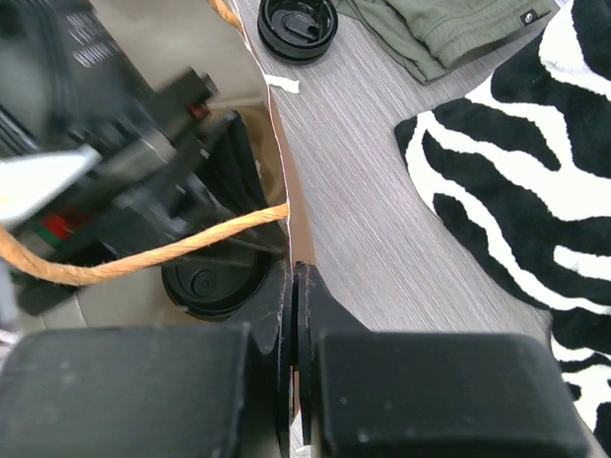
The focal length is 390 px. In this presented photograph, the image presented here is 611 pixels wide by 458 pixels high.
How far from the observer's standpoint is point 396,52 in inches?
18.72

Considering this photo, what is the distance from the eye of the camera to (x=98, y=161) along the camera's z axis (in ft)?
0.349

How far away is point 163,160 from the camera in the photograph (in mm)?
111

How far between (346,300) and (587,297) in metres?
0.234

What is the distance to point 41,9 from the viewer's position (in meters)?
0.111

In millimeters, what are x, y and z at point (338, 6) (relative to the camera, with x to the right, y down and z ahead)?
(42, -281, 482)

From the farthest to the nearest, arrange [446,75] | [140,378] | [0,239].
[446,75] > [0,239] > [140,378]

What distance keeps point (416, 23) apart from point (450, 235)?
25.7 centimetres

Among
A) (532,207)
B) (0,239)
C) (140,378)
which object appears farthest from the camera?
(532,207)

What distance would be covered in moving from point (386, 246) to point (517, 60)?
23.0 cm

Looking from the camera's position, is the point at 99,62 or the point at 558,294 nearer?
the point at 99,62

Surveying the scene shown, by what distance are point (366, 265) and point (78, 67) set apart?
1.130 feet

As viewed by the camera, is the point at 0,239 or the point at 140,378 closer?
the point at 140,378

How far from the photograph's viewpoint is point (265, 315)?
0.301 feet

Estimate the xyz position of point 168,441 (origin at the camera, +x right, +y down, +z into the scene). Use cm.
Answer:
(-1.2, 1.8, 3.2)

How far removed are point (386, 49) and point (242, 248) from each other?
0.379 meters

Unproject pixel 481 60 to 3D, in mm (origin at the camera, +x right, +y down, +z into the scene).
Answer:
(228, -218, 495)

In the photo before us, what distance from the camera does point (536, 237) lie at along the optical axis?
37.8 centimetres

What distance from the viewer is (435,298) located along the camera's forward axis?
42.2cm

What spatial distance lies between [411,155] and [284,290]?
371 millimetres

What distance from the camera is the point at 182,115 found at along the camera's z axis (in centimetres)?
14.1

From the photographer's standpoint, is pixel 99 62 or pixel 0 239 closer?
pixel 0 239

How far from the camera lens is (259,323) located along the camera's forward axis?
8.7 cm
